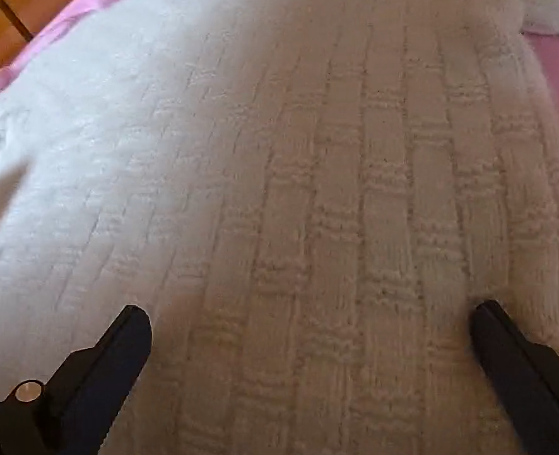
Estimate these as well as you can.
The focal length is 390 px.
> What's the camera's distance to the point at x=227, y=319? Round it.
It's about 12cm away.
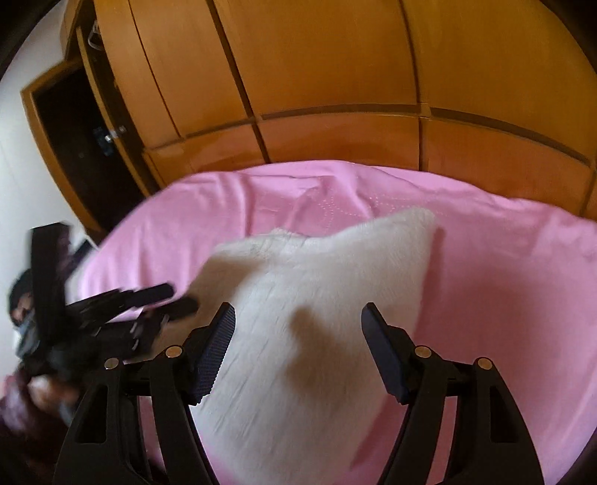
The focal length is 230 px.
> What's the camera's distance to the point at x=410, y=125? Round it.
It's about 33cm away.
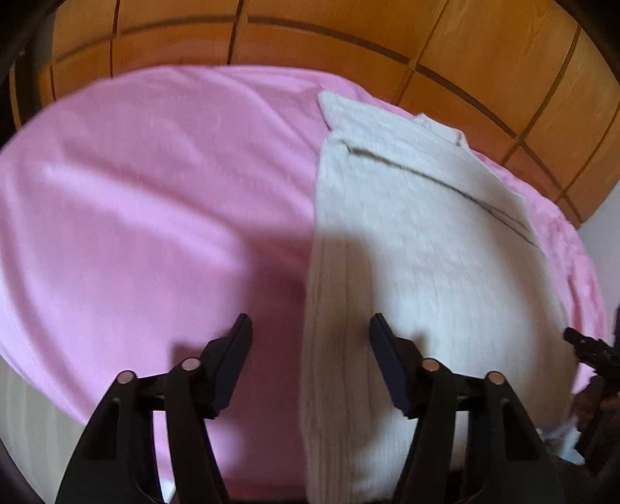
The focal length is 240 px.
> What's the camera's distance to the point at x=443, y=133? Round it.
It's about 36cm away.
